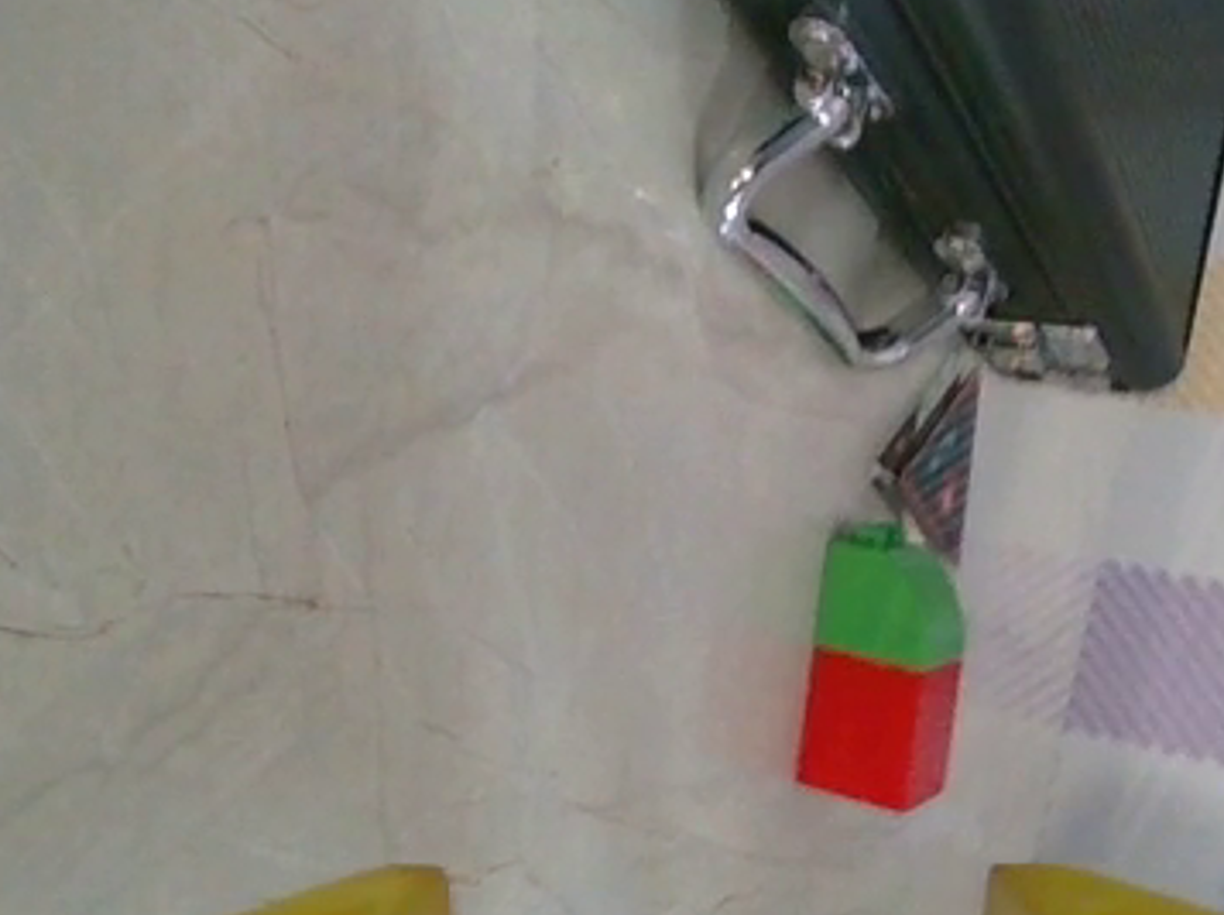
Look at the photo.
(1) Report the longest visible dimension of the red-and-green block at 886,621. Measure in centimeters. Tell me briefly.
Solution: A ruler laid along the red-and-green block at 886,621 would read about 7.4 cm.
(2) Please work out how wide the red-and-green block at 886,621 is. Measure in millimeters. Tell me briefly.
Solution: For the red-and-green block at 886,621, the width is 39 mm.
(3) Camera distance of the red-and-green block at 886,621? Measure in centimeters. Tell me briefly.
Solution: The distance between the lens and the red-and-green block at 886,621 is 35.6 cm.
